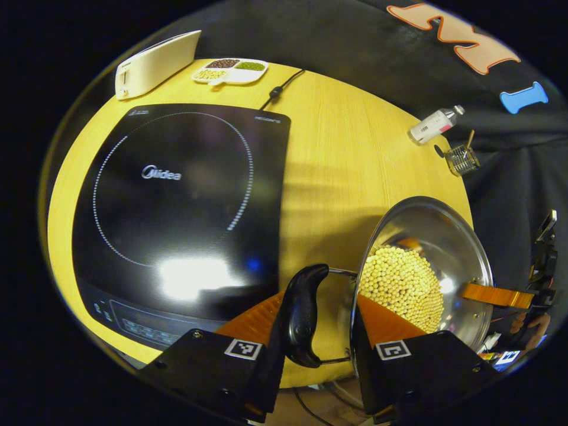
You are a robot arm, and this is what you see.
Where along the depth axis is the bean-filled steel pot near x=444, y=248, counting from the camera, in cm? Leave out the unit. 18.0
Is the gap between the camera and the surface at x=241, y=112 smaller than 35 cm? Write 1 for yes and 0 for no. 1
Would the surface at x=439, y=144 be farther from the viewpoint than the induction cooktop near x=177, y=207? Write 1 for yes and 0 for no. 1
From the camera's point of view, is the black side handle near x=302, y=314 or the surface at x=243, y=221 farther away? surface at x=243, y=221
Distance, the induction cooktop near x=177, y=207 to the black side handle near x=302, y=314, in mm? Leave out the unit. 155
